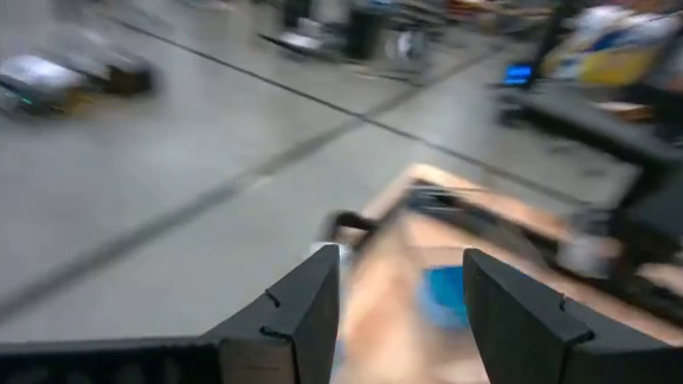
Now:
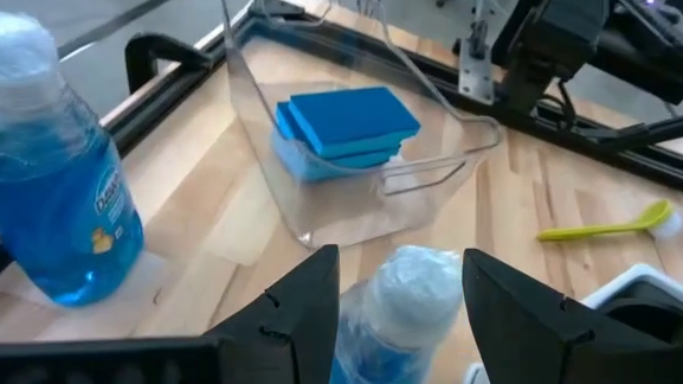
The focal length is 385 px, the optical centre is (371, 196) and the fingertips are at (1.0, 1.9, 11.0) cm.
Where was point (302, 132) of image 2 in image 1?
[443, 297]
